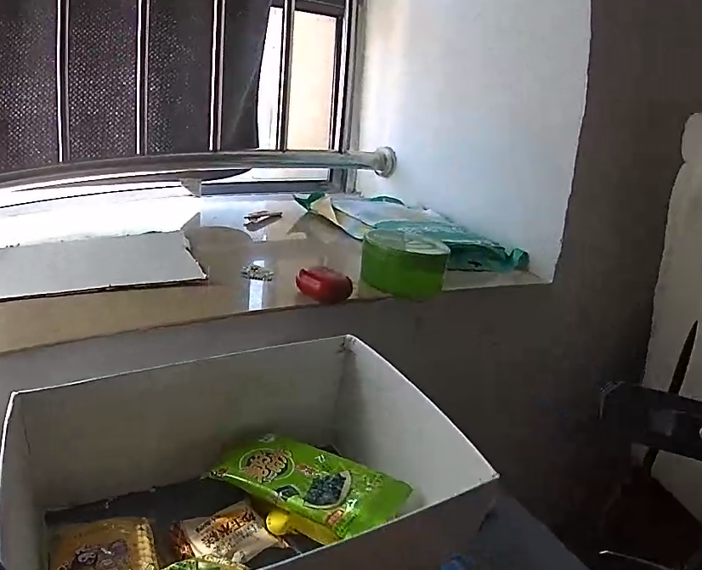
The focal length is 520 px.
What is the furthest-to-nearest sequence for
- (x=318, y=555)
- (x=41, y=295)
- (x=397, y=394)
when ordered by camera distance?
1. (x=41, y=295)
2. (x=397, y=394)
3. (x=318, y=555)

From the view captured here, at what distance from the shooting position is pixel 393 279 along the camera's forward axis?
578mm

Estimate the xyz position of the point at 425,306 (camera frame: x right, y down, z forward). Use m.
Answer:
(0.087, 0.023, 0.611)

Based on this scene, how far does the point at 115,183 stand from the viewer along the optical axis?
2.559 feet

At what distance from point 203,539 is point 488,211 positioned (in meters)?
0.697

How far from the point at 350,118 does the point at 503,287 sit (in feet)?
1.791

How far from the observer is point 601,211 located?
0.761 meters

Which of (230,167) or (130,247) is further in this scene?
(230,167)

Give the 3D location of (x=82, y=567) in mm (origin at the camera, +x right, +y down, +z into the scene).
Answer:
(-167, 177, 264)

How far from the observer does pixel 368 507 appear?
33.5 cm

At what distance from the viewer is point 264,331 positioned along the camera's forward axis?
1.619 feet

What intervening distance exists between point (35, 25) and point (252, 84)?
14.99 inches

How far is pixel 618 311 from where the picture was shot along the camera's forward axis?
89.3 centimetres

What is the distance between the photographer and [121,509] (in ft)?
1.178

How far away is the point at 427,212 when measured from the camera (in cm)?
92.8

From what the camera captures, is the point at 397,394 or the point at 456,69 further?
the point at 456,69

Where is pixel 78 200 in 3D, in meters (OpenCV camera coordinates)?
(-0.423, -0.154, 0.755)

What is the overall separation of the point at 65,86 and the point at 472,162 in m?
0.663

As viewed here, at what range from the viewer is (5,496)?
0.221 m

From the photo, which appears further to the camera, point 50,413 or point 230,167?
point 230,167

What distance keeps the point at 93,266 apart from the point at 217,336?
0.668ft

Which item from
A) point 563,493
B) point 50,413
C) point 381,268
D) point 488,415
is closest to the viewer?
point 50,413

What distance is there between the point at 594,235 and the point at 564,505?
28.09 inches
